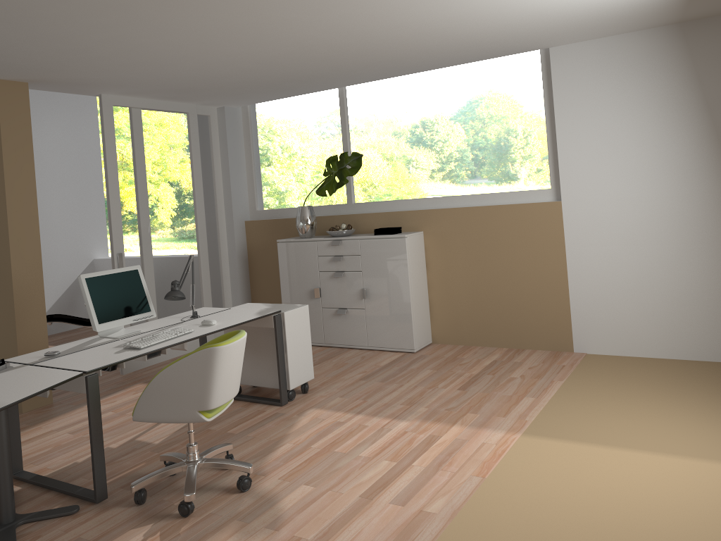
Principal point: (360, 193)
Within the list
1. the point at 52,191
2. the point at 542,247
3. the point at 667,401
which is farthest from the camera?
the point at 52,191

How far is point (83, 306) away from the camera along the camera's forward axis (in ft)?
27.9

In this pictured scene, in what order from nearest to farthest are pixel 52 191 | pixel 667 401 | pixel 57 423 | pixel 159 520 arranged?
pixel 159 520 → pixel 667 401 → pixel 57 423 → pixel 52 191

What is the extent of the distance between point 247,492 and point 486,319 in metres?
3.09

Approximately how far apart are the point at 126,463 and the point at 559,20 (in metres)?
4.08

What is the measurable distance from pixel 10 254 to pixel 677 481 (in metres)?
4.75

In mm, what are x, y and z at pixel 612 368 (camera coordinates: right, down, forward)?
(1951, 1355, 4804)

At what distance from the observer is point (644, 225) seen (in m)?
4.99

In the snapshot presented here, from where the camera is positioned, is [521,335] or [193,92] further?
[193,92]

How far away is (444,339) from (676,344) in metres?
2.00

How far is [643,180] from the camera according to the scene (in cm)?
498

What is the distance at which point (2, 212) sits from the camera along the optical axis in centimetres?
489

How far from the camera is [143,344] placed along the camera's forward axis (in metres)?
3.67

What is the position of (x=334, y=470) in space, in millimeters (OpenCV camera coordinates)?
(-145, 1512, 3392)

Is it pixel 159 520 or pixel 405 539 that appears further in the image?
pixel 159 520

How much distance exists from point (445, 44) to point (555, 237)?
1913mm

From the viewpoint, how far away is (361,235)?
6119mm

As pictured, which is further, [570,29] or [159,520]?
[570,29]

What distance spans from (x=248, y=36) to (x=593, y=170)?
301 cm

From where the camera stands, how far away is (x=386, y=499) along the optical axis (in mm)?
3017

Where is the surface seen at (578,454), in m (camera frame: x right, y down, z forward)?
(1.18, 1.41, 3.36)

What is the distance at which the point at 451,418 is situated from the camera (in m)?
4.02

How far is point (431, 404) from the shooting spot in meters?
4.31
